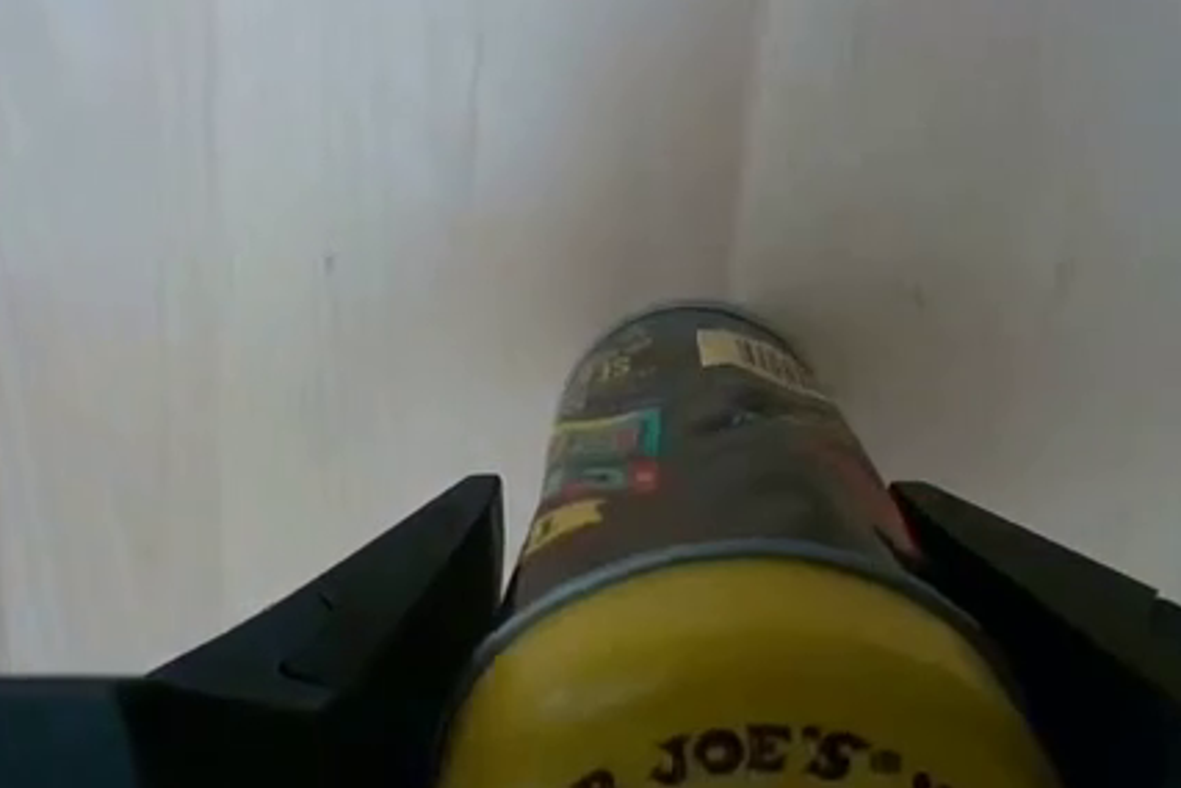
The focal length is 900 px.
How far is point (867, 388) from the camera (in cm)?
16.0
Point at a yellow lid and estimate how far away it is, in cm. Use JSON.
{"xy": [739, 706], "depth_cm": 5.9}
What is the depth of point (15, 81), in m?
0.154
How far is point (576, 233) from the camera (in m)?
0.156
